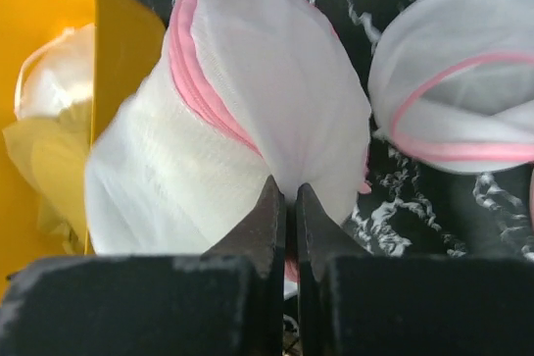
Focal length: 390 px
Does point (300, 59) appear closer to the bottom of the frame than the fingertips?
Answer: No.
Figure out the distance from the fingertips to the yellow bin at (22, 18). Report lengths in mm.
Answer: Approximately 441 millimetres.
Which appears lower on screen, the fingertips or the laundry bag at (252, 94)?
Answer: The fingertips.
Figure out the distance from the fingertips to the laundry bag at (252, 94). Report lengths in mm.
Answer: Approximately 40 millimetres.
